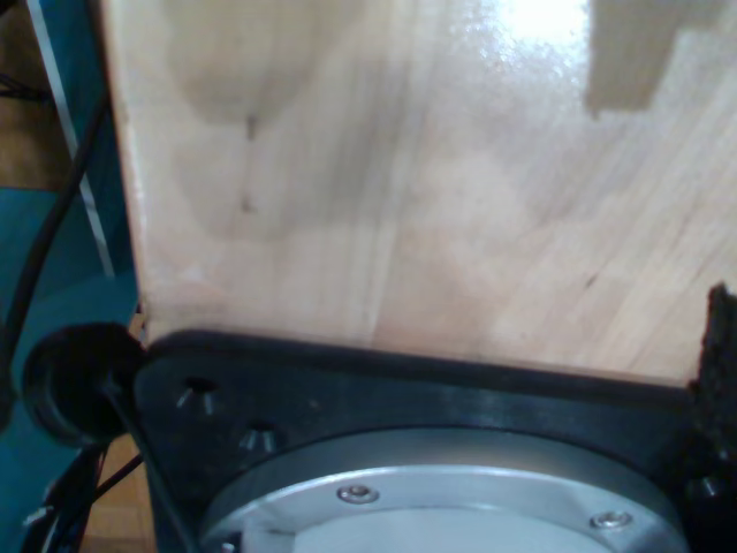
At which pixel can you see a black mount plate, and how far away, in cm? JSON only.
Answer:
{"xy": [416, 392], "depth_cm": 12.8}

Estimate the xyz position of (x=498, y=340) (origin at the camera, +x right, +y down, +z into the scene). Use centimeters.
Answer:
(2.4, 1.1, 12.6)

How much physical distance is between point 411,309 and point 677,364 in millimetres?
50

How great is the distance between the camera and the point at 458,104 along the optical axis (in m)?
0.093

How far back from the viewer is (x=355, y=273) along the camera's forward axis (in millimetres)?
115

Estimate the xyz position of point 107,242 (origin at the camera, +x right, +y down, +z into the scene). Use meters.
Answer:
(-0.345, -0.052, 0.944)

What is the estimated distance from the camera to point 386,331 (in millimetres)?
125

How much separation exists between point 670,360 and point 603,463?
0.028 m

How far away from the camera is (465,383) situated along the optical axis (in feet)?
0.418

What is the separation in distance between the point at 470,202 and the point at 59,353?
0.083 metres

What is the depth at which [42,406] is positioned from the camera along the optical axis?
0.131m

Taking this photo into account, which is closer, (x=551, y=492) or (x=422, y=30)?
(x=422, y=30)

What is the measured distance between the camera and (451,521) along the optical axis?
14.1 cm

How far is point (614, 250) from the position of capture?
0.110 meters

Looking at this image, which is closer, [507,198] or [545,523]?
[507,198]

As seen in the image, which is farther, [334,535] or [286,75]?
[334,535]

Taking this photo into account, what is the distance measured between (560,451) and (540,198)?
5.9cm

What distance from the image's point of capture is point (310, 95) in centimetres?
9.3
